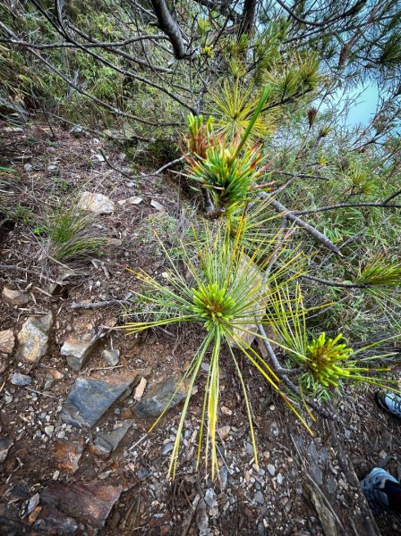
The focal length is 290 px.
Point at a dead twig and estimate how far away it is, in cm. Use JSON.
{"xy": [101, 303], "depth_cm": 98.5}
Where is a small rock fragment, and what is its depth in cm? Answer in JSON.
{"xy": [82, 500], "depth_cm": 78.9}
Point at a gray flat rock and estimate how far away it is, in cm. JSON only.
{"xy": [93, 398], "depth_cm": 89.0}
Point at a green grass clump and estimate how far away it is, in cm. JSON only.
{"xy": [72, 234], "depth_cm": 104.4}
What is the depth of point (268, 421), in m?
1.06
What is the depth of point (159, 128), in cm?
147.5
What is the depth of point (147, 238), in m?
1.19
